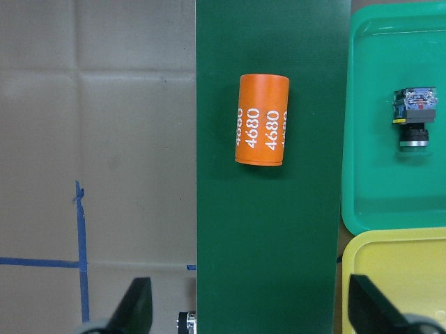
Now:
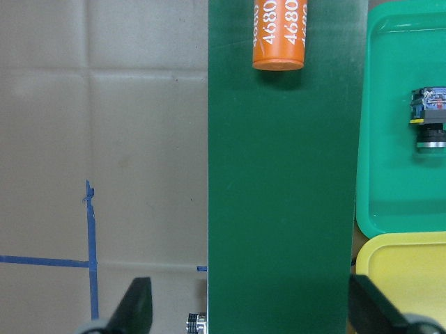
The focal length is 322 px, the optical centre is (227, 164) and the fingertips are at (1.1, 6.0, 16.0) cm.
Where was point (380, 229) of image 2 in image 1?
[365, 226]
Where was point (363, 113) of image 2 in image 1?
[347, 113]
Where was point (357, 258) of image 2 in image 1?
[342, 255]
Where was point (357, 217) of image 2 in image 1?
[342, 214]
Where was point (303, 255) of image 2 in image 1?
[290, 254]
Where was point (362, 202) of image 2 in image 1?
[347, 200]
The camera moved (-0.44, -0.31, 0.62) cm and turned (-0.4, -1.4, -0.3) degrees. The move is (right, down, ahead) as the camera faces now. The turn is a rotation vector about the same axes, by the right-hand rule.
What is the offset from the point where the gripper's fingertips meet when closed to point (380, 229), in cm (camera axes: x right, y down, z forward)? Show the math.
In image 1: (365, 226)
Lens distortion: small
Corrected for the turn = (365, 226) rotated by (0.4, 1.4, 0.3) degrees = (374, 225)
Shift in x = 374 - 380 = -6 px, too small to triangulate
Depth by eye ≈ 36.7 cm
Right of the camera = (x - centre x) * depth / focal length = (380 - 227) * 36.7 / 322 = 17.4 cm
Down from the camera = (y - centre y) * depth / focal length = (229 - 164) * 36.7 / 322 = 7.4 cm
From the fingertips = (right, down, depth) - fingertips = (17.4, 7.4, 36.7) - (1.1, 6.0, 16.0) = (16.3, 1.4, 20.7) cm
Between the fingers? no
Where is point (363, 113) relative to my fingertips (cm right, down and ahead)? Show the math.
In image 1: (347, 113)
Lens distortion: small
Corrected for the turn = (347, 113) rotated by (0.4, 1.4, 0.3) degrees = (356, 111)
Shift in x = 356 - 363 = -7 px, too small to triangulate
Depth by eye ≈ 35.0 cm
Right of the camera = (x - centre x) * depth / focal length = (363 - 227) * 35.0 / 322 = 14.8 cm
Down from the camera = (y - centre y) * depth / focal length = (113 - 164) * 35.0 / 322 = -5.5 cm
From the fingertips = (right, down, depth) - fingertips = (14.8, -5.5, 35.0) - (1.1, 6.0, 16.0) = (13.7, -11.5, 19.0) cm
Between the fingers? no
